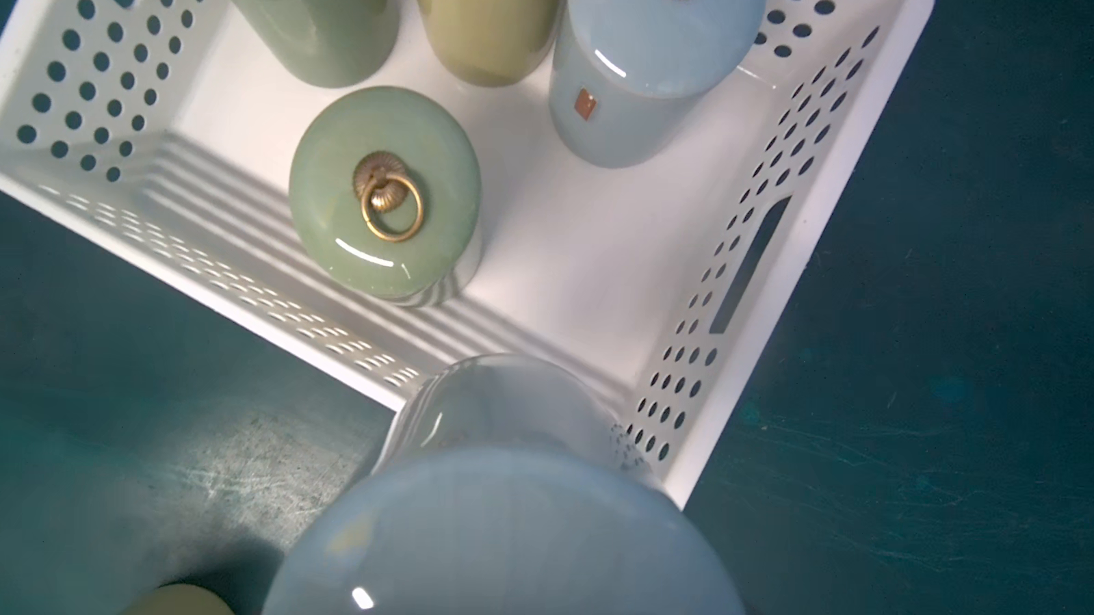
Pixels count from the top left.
the green canister at (383,171) est. width: 7.8 cm.
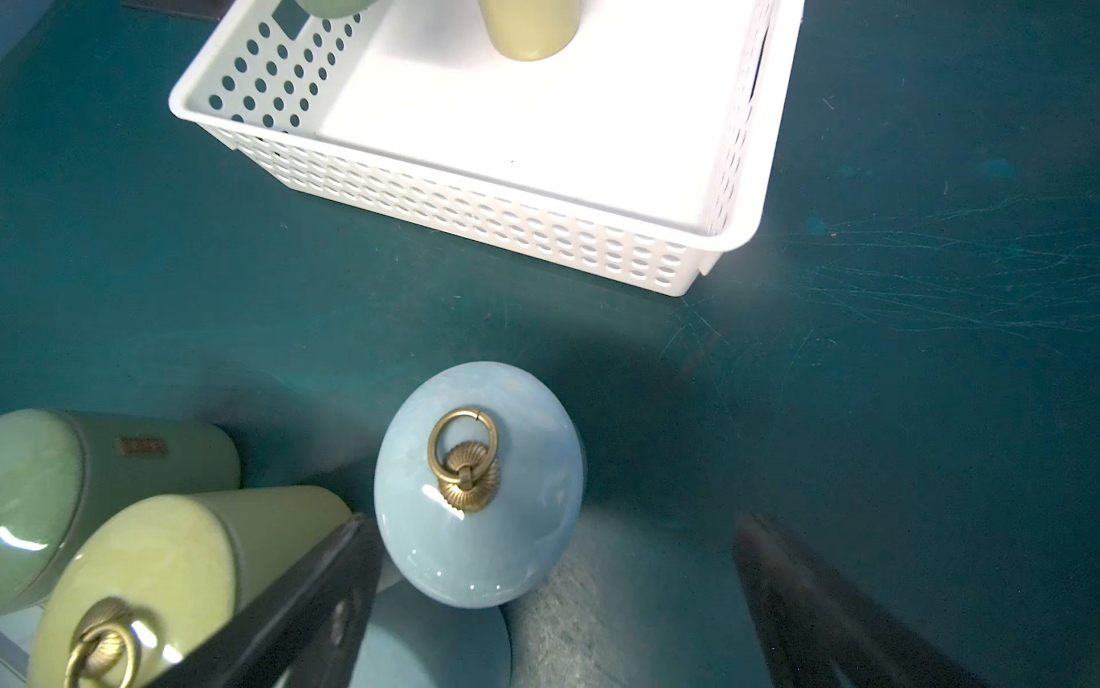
the blue tea canister at (479,474) est. width: 8.1 cm.
